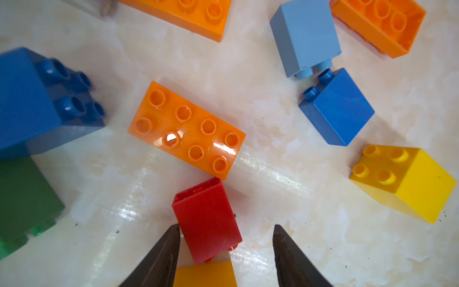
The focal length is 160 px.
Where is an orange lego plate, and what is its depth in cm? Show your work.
Pixel: (171, 124)
Edge pixels: (139, 106), (236, 155)
Span in the image = √((236 - 139)² + (155 - 106)²) = 109 px
Real span ≈ 6.2 cm
Distance from the camera = focal length · real span / span in the image = 160 · 6.2 / 109 = 9.1 cm
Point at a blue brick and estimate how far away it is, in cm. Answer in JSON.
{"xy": [50, 112], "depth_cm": 6.6}
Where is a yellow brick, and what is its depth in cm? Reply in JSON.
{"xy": [397, 173], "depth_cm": 10.2}
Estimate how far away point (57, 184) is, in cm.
9.6
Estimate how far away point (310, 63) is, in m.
0.101
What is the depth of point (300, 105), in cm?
11.6
